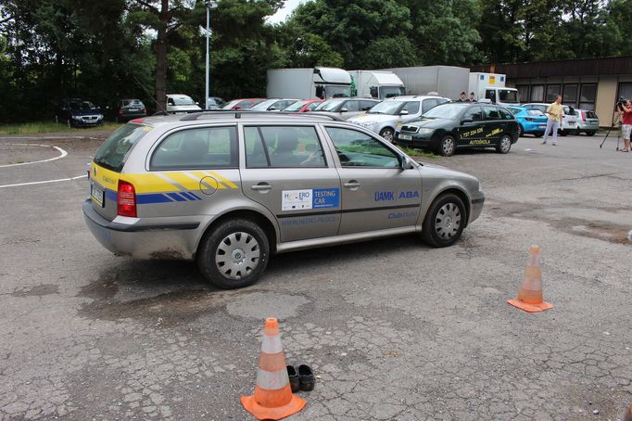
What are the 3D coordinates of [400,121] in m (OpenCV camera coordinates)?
(2.74, -2.89, 17.84)

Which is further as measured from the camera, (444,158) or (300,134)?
(444,158)

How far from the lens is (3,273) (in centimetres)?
570

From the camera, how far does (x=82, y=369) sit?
374 cm

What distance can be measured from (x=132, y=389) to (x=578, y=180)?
12.1 m

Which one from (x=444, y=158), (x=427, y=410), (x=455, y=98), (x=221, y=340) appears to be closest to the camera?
(x=427, y=410)

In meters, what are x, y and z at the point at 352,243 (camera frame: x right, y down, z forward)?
(0.43, 0.39, 6.51)

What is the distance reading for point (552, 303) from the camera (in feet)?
16.6

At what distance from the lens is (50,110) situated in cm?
3416

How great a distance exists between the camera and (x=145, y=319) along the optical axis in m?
4.59

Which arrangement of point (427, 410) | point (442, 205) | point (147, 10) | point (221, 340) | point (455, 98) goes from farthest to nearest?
point (455, 98), point (147, 10), point (442, 205), point (221, 340), point (427, 410)

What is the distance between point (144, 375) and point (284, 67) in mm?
37125

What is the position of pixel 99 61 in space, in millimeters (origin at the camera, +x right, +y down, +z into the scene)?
(-13291, -9136, 33969)

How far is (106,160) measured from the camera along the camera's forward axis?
17.9 ft

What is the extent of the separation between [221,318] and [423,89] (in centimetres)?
2652

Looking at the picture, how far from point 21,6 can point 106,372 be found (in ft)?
107

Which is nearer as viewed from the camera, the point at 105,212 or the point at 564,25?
the point at 105,212

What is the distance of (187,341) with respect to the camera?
13.7ft

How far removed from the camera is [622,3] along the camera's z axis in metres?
47.3

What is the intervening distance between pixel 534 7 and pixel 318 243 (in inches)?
1876

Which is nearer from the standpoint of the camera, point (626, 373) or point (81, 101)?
point (626, 373)

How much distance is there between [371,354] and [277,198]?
1983 millimetres

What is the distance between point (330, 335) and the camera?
4309 mm
